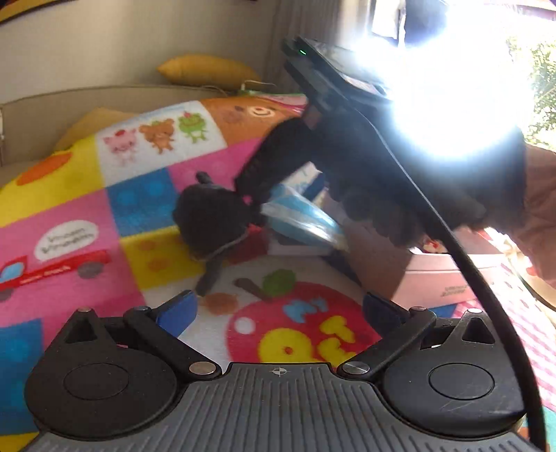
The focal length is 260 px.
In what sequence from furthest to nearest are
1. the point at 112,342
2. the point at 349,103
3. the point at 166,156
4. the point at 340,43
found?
the point at 340,43 > the point at 166,156 > the point at 349,103 > the point at 112,342

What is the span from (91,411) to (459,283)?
1.010ft

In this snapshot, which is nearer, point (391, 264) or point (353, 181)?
point (353, 181)

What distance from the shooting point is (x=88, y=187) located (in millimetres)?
283

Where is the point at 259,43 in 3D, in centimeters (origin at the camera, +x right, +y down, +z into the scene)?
(-9.0, -89.6, 101.5)

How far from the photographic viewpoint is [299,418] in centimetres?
4.4

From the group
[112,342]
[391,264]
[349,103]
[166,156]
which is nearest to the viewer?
[112,342]

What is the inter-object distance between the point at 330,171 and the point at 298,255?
0.134m

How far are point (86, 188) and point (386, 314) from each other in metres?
0.369

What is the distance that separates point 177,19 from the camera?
829 millimetres

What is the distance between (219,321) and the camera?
18.9 centimetres

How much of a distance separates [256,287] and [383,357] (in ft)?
0.583

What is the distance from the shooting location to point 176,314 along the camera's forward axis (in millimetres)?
109

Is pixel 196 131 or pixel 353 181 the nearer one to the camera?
pixel 353 181

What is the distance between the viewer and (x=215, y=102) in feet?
1.396

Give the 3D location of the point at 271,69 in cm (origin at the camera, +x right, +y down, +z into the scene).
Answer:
(-3.1, -73.9, 103.3)

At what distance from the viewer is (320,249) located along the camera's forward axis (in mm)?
289

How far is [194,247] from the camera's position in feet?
0.807

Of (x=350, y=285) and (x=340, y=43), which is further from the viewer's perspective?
(x=340, y=43)

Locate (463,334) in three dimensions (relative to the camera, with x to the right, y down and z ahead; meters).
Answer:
(0.064, 0.036, 0.068)

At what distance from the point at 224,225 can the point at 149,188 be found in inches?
6.21

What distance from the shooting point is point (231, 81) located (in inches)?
33.55
